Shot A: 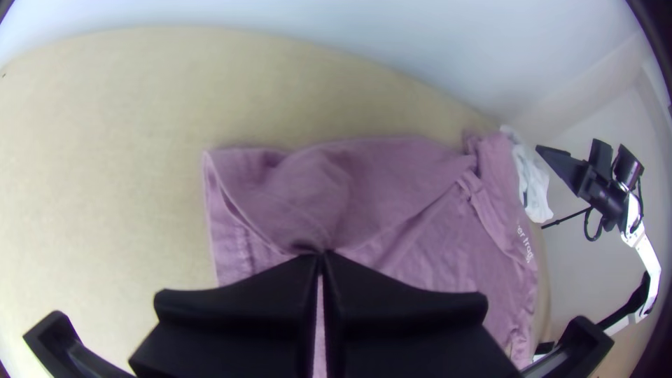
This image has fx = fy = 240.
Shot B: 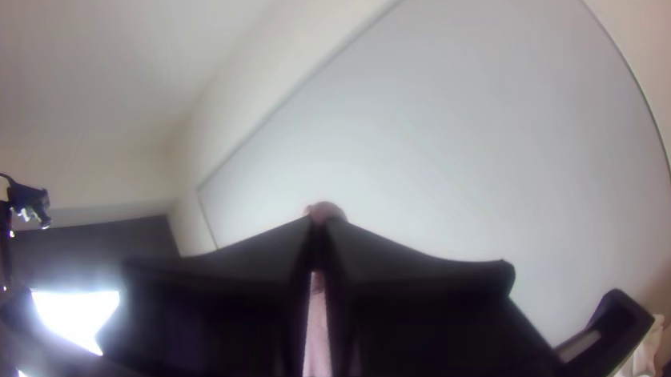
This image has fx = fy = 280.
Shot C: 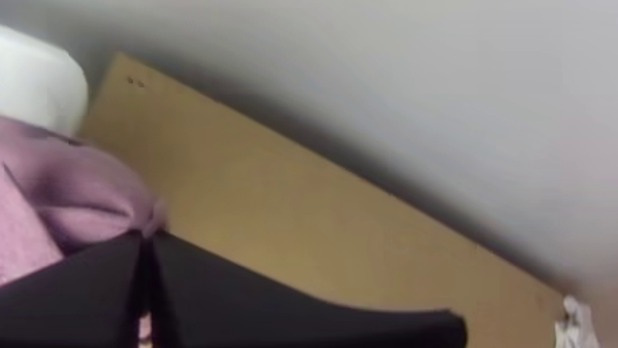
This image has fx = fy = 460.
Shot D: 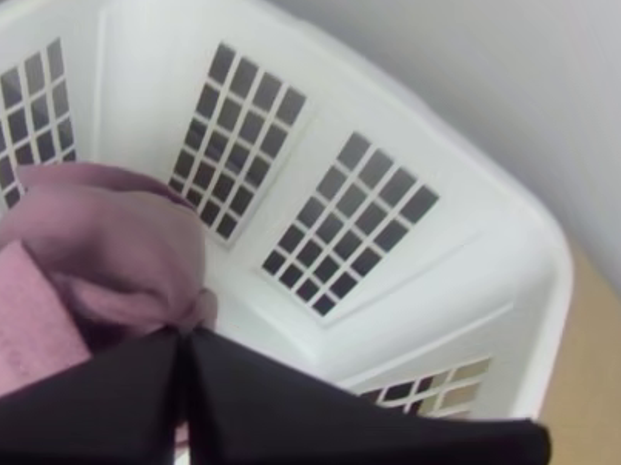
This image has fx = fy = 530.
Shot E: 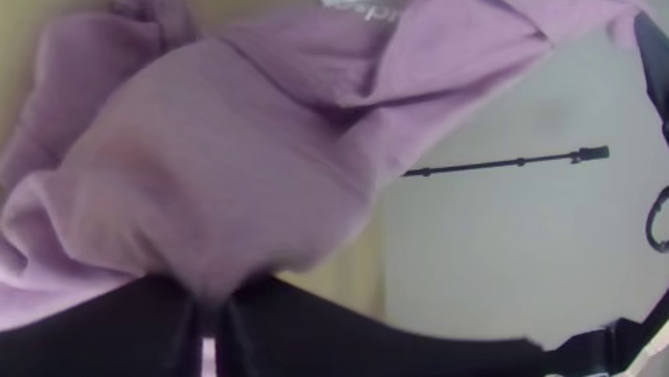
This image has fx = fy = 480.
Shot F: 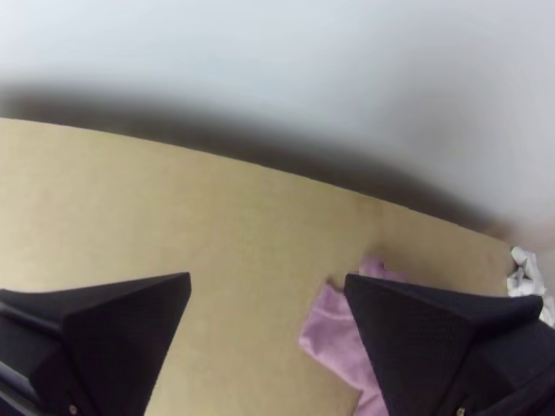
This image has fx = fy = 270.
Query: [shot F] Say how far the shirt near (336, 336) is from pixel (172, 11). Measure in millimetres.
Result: Straight line: 328 mm.
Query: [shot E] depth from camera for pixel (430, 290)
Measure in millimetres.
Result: Somewhere near 1833 mm.
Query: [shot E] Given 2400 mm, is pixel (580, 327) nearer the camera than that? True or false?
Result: True
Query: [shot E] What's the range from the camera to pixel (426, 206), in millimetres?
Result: Approximately 1812 mm.
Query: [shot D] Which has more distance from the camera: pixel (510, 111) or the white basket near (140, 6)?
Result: pixel (510, 111)
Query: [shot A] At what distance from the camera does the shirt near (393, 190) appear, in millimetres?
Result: The camera is 214 mm from the shirt near (393, 190).
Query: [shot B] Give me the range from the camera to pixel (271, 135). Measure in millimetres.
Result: Pixel (271, 135) sits about 1026 mm away.
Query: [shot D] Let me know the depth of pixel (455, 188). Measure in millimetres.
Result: About 371 mm.
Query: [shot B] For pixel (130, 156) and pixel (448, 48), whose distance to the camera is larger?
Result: The farther one is pixel (130, 156).
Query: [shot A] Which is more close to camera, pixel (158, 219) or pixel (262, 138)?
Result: It's pixel (158, 219).
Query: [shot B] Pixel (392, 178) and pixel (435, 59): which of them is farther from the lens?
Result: Pixel (392, 178) is the more distant one.
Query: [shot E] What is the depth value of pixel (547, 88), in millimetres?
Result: Roughly 1682 mm from the viewpoint.
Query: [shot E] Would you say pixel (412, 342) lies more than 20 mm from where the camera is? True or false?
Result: True
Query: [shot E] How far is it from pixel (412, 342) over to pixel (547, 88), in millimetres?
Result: They're about 1856 mm apart.
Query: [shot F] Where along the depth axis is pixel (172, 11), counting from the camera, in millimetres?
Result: About 185 mm.
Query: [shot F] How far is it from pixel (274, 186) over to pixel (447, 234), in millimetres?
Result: roughly 261 mm
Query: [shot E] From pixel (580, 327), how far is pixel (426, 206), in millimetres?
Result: ~797 mm
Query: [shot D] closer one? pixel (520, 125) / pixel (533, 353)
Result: Looks like pixel (533, 353).
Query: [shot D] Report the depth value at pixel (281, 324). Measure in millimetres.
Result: 503 mm.
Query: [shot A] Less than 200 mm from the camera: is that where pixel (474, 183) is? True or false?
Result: False
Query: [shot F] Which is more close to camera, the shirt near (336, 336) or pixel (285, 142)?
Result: Should be the shirt near (336, 336).
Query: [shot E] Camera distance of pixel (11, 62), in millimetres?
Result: Around 195 mm.
